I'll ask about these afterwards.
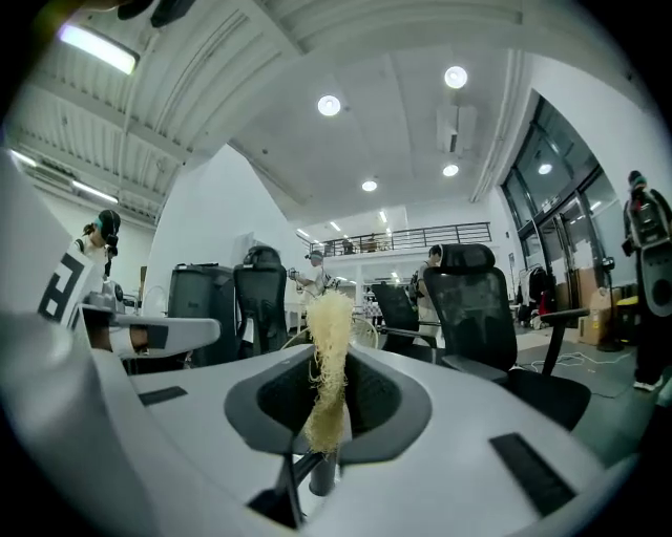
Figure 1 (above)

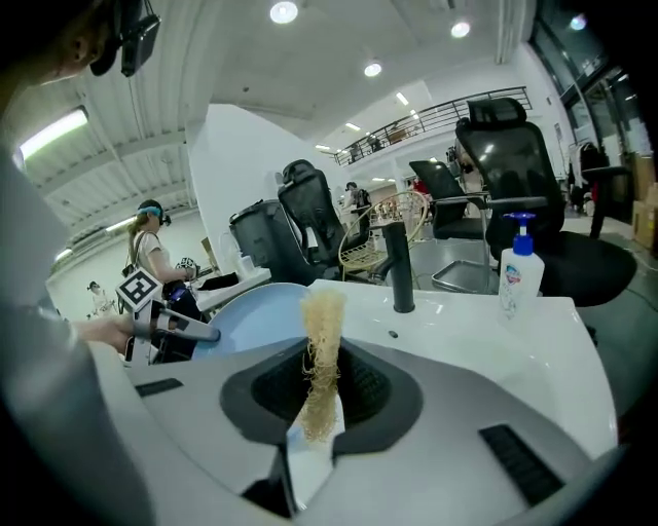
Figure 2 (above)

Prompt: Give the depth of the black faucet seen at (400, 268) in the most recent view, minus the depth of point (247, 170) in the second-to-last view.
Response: -209cm

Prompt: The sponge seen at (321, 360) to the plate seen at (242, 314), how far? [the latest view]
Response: Approx. 23cm

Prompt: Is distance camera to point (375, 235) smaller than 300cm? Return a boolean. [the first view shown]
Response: False

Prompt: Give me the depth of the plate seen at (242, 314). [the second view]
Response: Approx. 26cm

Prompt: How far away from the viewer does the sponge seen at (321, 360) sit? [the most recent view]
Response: Approx. 9cm

